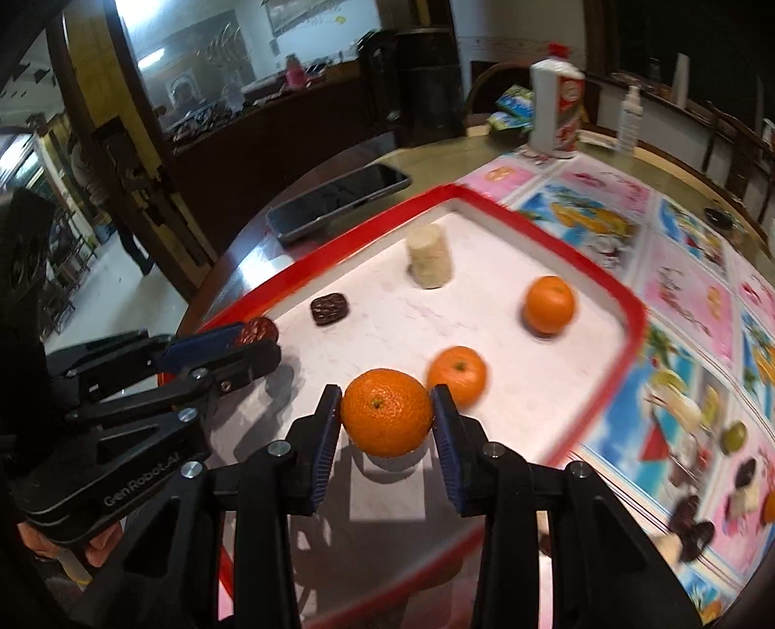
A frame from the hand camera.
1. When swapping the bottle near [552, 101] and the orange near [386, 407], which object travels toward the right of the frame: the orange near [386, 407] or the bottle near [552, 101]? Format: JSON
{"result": "the orange"}
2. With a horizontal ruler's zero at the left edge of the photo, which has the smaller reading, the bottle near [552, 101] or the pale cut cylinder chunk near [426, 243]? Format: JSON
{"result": "the pale cut cylinder chunk"}
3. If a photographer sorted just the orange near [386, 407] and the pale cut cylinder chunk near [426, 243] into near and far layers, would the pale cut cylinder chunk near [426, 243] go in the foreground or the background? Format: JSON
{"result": "the background"}
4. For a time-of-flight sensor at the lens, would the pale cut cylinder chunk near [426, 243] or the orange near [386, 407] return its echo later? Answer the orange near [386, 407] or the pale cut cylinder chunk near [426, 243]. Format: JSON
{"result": "the pale cut cylinder chunk"}
